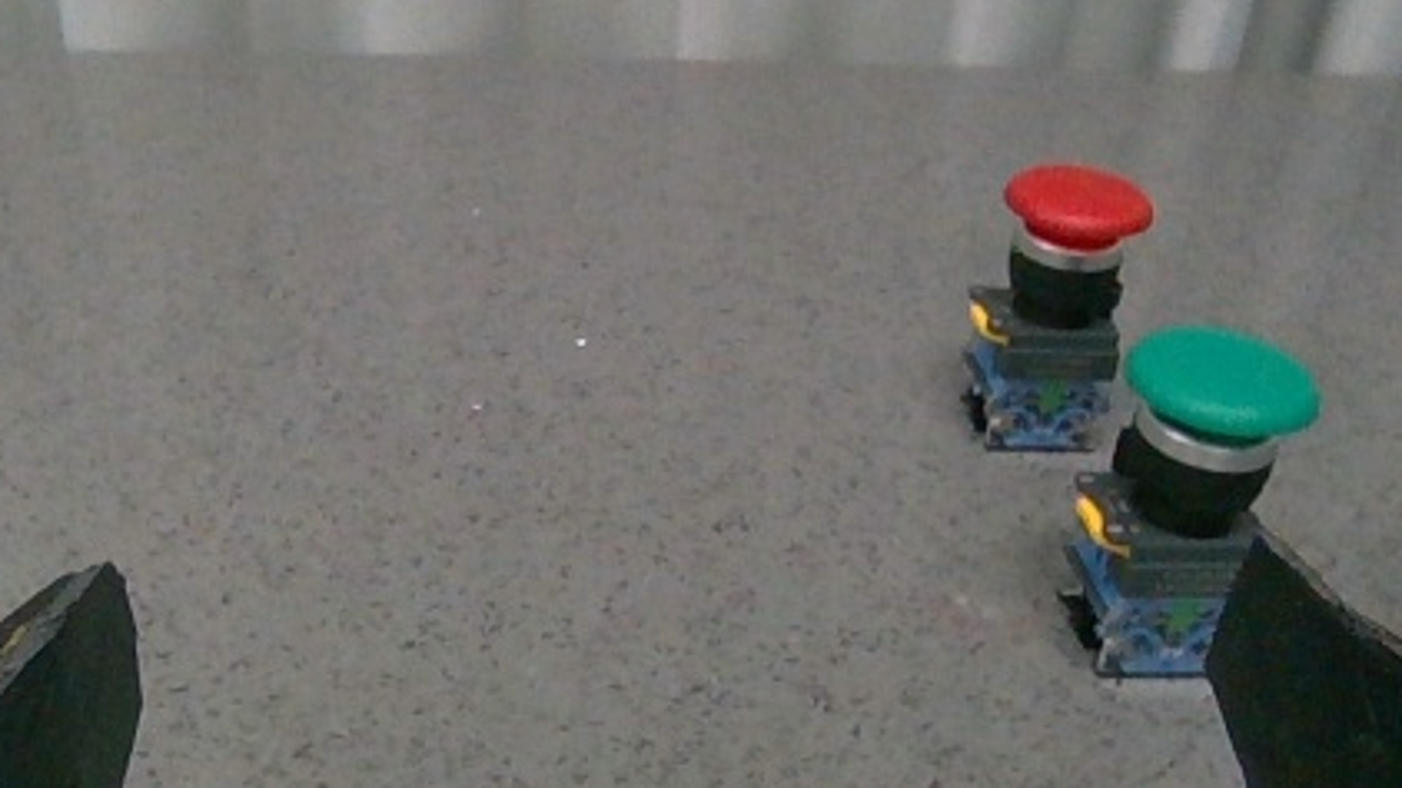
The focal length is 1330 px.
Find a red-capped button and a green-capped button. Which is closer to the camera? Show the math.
Red-capped button: at (1078, 207), depth ≈ 34.9 cm
Green-capped button: at (1217, 384), depth ≈ 27.3 cm
Depths: 27.3 < 34.9
Closer: green-capped button
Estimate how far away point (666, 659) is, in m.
0.306
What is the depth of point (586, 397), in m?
0.400
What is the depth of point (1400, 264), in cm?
48.7
